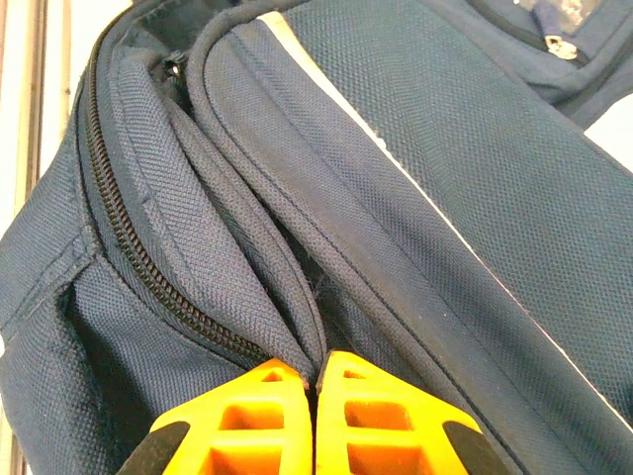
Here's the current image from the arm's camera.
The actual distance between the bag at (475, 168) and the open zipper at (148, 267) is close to 5.0 in.
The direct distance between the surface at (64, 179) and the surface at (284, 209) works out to 2.3 in.
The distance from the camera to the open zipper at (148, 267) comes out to 3.8 in.
